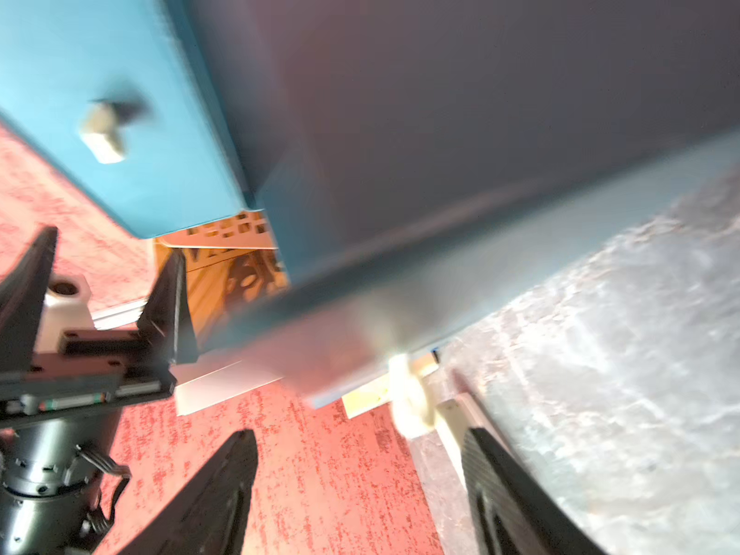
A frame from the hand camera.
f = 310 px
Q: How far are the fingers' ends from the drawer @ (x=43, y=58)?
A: About 169mm.
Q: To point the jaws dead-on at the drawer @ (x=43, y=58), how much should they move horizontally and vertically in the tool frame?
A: Left by 115mm / up by 103mm.
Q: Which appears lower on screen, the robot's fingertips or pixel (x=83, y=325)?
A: The robot's fingertips.
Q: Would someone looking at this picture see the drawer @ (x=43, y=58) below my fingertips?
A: No.
